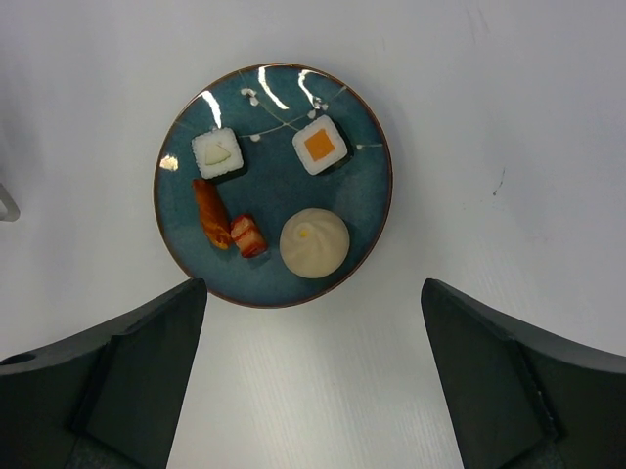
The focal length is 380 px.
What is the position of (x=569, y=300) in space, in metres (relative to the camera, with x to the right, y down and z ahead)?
(0.205, 0.050, 0.307)

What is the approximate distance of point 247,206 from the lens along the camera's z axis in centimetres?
35.5

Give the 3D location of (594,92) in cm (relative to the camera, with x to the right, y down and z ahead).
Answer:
(23.0, -12.2, 31.4)

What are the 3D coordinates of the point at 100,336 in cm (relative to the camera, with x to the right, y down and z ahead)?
(-5.1, 2.3, 9.0)

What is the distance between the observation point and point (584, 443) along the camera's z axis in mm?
63

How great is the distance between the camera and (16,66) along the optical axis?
423 mm

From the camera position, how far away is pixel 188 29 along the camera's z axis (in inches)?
15.24

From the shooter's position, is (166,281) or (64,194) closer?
(166,281)

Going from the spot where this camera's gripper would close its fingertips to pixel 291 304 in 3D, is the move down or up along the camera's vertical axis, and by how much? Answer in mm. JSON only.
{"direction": "down", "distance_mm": 36}

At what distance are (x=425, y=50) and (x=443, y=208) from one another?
0.14 metres

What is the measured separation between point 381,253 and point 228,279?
0.457 ft

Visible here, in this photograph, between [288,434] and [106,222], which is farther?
[106,222]

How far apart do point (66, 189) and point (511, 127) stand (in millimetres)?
440

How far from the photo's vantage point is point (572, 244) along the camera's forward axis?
0.31 metres

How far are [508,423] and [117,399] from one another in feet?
0.29

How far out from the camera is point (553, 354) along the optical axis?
0.08 m

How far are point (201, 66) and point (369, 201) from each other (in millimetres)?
221

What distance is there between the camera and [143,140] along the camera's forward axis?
0.39m

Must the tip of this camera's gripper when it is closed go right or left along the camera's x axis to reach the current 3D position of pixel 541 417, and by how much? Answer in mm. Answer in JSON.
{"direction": "right", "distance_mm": 45}

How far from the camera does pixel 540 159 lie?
0.32 meters

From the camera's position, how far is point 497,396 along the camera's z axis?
0.09 meters

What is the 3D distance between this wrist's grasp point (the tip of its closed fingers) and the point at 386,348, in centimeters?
20.6

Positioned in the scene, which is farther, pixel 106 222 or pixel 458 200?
pixel 106 222

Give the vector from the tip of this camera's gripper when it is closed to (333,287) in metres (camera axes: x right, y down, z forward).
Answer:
(0.015, 0.021, 0.168)

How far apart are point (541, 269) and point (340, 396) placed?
20.0cm
